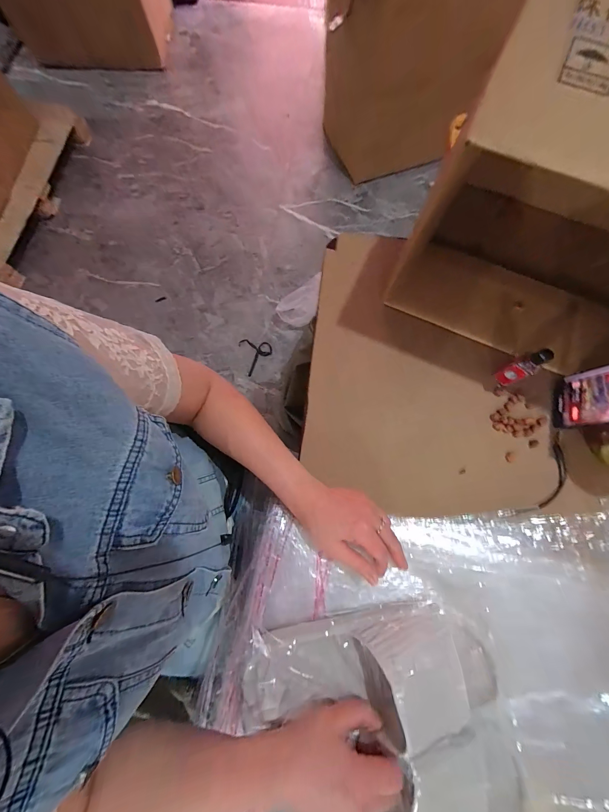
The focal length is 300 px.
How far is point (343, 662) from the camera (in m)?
0.304
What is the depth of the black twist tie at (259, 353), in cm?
121.6
